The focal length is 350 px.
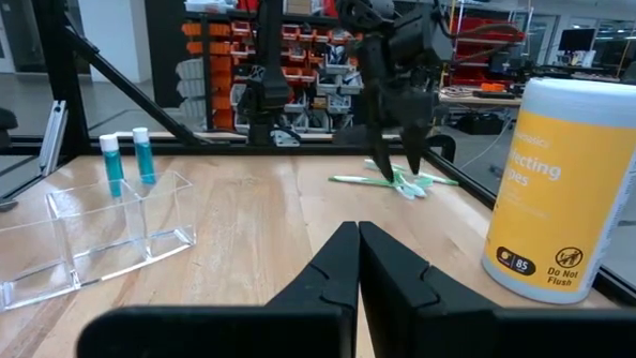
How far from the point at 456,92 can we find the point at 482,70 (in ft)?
9.321

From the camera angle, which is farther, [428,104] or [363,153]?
[363,153]

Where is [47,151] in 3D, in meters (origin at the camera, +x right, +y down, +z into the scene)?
(-0.474, -0.048, 0.601)

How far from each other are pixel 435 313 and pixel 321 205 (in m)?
0.480

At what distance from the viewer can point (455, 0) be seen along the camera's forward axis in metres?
4.707

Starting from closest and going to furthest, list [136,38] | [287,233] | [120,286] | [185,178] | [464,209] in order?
[120,286], [287,233], [464,209], [185,178], [136,38]

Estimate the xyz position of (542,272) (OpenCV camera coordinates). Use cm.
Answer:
(22.2, 9.3, 33.7)

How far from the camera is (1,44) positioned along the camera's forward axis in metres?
4.598

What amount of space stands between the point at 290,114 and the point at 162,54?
8.548 feet

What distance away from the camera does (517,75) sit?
3.181 meters

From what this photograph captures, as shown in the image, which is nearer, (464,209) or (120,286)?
(120,286)

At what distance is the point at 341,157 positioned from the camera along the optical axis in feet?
2.484

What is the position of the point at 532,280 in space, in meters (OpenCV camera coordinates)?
(0.217, 0.102, 0.344)

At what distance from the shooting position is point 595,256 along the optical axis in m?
0.324

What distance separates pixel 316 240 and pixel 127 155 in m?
0.477

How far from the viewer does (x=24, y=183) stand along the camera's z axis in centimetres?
54.1

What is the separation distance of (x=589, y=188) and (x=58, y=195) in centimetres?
66.5

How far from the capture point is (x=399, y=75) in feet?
1.569

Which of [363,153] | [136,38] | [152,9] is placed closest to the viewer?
[363,153]

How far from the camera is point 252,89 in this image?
2.274ft

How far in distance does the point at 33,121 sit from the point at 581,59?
6753 mm

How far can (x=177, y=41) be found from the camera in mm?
4075

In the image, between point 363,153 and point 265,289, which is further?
point 363,153
